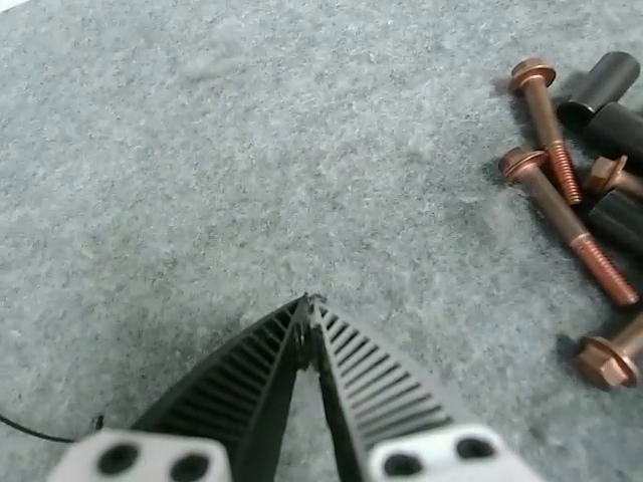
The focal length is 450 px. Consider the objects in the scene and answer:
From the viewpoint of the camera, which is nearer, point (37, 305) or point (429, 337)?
point (429, 337)

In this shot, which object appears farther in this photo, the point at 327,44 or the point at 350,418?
the point at 327,44

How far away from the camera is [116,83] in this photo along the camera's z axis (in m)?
0.309

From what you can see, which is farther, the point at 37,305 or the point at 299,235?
the point at 37,305

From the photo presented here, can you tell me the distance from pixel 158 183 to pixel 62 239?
2.43 inches

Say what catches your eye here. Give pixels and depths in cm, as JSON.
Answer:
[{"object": "bolts", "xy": [563, 210], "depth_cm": 17.9}]

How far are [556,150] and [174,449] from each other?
186mm

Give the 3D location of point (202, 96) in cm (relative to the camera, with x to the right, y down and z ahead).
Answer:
(-7.3, -8.9, 27.9)

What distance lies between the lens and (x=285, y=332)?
11.8cm

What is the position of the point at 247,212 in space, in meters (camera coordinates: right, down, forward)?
(-0.037, -0.015, 0.229)

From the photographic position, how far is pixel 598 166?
0.588ft

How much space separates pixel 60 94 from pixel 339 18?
201 millimetres

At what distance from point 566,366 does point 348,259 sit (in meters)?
0.093

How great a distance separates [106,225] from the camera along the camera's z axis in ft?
0.823

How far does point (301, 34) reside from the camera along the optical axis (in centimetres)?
28.2

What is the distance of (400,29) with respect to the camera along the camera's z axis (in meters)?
0.261

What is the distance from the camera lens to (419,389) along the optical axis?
93 mm

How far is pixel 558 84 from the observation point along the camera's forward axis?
216mm
